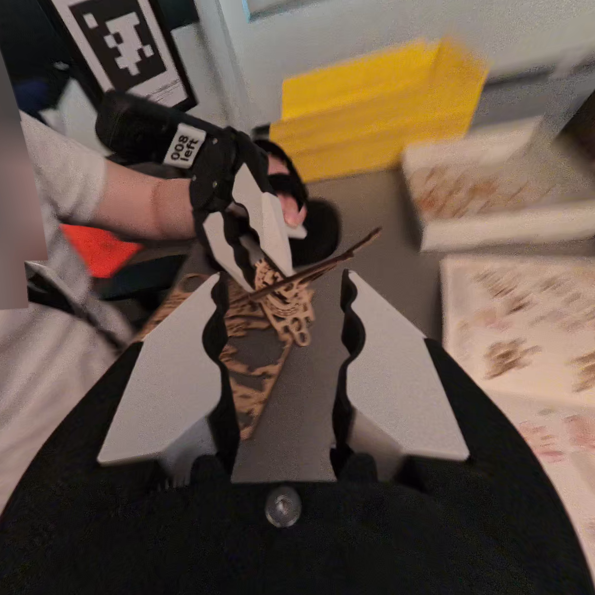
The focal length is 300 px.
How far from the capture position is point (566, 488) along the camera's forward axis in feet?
0.63

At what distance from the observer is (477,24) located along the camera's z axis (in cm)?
213.4

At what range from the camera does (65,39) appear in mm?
573

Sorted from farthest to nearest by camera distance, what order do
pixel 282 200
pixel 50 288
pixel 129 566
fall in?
1. pixel 50 288
2. pixel 282 200
3. pixel 129 566

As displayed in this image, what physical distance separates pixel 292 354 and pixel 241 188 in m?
0.16

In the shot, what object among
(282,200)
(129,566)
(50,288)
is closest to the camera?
(129,566)

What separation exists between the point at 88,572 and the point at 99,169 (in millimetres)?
494

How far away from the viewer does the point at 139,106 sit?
8.14 inches

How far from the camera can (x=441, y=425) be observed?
6.8 cm

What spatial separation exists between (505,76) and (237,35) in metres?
2.07

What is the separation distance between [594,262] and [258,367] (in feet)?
1.09

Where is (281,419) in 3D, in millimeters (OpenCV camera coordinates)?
(-14, 102, 251)

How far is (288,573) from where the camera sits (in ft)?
0.14

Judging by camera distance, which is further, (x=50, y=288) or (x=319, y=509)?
(x=50, y=288)

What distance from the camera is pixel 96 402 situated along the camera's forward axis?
0.07 meters

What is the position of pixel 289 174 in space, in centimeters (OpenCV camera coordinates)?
(-0.9, -11.6, 28.1)

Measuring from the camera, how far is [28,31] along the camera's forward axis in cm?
110.2

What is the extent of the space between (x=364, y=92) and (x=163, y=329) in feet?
2.06

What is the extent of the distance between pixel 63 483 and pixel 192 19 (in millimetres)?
1492

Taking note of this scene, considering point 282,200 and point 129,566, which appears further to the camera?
point 282,200

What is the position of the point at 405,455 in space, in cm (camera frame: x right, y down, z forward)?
(2.2, 3.3, 6.3)

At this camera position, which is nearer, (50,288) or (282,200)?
(282,200)

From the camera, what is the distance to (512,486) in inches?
2.28
